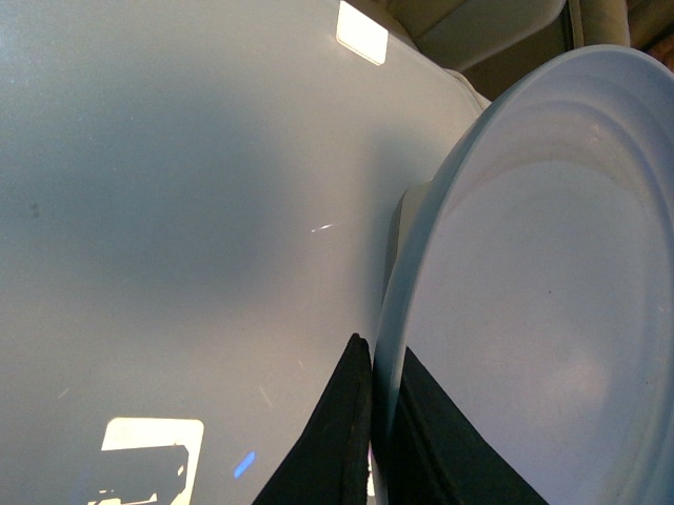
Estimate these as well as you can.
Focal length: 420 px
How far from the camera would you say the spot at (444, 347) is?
0.12 m

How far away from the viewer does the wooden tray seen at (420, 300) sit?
I can't find the wooden tray in this picture.

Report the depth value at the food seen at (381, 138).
I'd need a view that shows the food, and this one doesn't.

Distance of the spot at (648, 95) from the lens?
0.14 m

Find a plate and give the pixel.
(548, 317)

